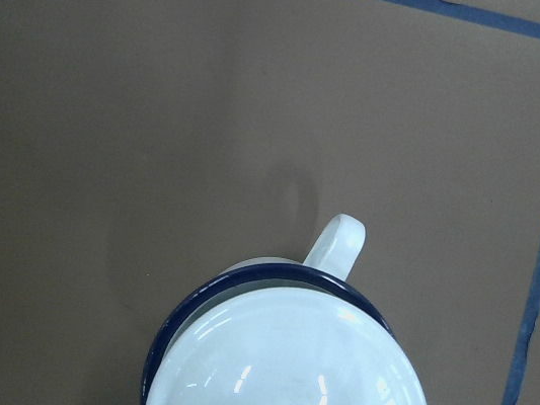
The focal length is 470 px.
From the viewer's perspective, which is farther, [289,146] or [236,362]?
[289,146]

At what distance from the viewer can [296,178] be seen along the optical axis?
292mm

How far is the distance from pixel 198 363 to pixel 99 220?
6.22 inches

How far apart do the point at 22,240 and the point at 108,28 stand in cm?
14.1

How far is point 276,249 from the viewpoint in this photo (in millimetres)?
290

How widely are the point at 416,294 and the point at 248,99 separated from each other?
15.9cm

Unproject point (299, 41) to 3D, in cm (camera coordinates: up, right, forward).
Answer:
(10.0, 1.8, 29.4)

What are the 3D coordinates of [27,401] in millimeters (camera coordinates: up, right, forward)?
(-122, -148, 284)

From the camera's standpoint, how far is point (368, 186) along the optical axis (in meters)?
0.293

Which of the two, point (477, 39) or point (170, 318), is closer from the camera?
point (170, 318)

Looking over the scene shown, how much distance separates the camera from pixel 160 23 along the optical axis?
29.2 cm

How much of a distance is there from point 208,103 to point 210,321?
0.167 metres

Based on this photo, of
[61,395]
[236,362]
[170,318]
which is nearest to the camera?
[236,362]

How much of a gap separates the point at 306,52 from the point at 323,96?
3.0 centimetres

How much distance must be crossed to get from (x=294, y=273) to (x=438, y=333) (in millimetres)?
145

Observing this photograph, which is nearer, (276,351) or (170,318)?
(276,351)

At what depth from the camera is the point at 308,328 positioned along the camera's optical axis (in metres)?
0.160

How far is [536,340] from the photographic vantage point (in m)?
0.294

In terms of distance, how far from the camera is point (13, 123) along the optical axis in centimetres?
28.7

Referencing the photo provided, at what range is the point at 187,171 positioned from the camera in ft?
0.952

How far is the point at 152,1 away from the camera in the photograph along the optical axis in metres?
0.292

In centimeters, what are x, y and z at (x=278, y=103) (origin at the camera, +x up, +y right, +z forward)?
(6.1, 0.5, 29.3)

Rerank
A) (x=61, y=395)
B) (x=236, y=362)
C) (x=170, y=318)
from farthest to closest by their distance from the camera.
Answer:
1. (x=61, y=395)
2. (x=170, y=318)
3. (x=236, y=362)
